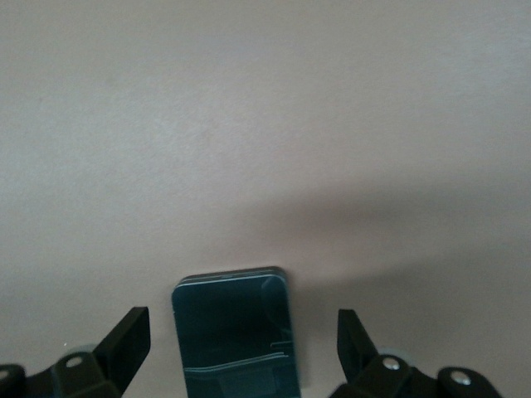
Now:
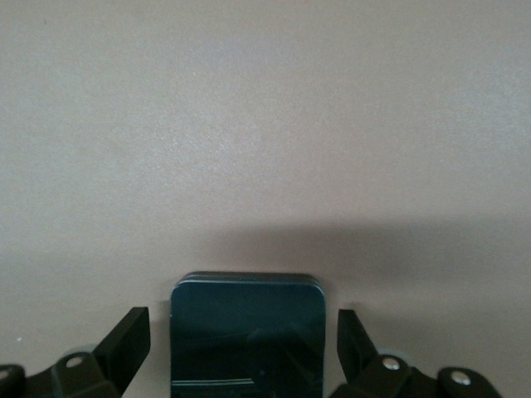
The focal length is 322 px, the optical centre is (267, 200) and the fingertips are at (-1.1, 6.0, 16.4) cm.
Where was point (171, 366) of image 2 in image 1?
[181, 356]
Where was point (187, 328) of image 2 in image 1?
[191, 324]
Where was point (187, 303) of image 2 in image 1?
[186, 302]
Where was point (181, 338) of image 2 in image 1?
[187, 333]
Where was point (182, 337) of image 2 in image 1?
[187, 331]
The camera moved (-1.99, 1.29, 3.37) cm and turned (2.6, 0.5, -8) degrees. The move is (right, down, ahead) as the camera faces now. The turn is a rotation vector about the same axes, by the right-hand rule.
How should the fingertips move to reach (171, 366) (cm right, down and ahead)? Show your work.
In image 1: (181, 356)
Lens distortion: small
Corrected for the turn = (181, 356) rotated by (-2.6, -0.5, 8) degrees = (154, 361)
Parallax in x = 154 - 171 = -17 px
Pixels from centre = 154 - 267 = -113 px
Depth = (focal length * move right - pixels from centre * move ahead) / parallax = (322 * (-1.99) - (-113) * 3.37) / (-17) = (-640.78 - (-380.81)) / (-17) = -259.97 / (-17) = 15.3 cm
Right of the camera = (x - centre x) * depth / focal length = (171 - 267) * 15.3 / 322 = -4.6 cm
Down from the camera = (y - centre y) * depth / focal length = (366 - 200) * 15.3 / 322 = 7.9 cm
From the fingertips = (right, down, depth) - fingertips = (-4.6, 7.9, 15.3) - (-1.1, 6.0, 16.4) = (-3.5, 1.9, -1.1) cm
If I closed now, would that point be between the fingertips? no
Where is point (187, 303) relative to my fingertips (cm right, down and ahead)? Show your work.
In image 1: (186, 302)
Lens distortion: small
Corrected for the turn = (186, 302) rotated by (-2.6, -0.5, 8) degrees = (167, 306)
Parallax in x = 167 - 187 = -20 px
Pixels from centre = 167 - 267 = -100 px
Depth = (focal length * move right - pixels from centre * move ahead) / parallax = (322 * (-1.99) - (-100) * 3.37) / (-20) = (-640.78 - (-337)) / (-20) = -303.78 / (-20) = 15.2 cm
Right of the camera = (x - centre x) * depth / focal length = (187 - 267) * 15.2 / 322 = -3.8 cm
Down from the camera = (y - centre y) * depth / focal length = (303 - 200) * 15.2 / 322 = 4.9 cm
From the fingertips = (right, down, depth) - fingertips = (-3.8, 4.9, 15.2) - (-1.1, 6.0, 16.4) = (-2.7, -1.1, -1.2) cm
If I closed now, would that point be between the fingertips? maybe
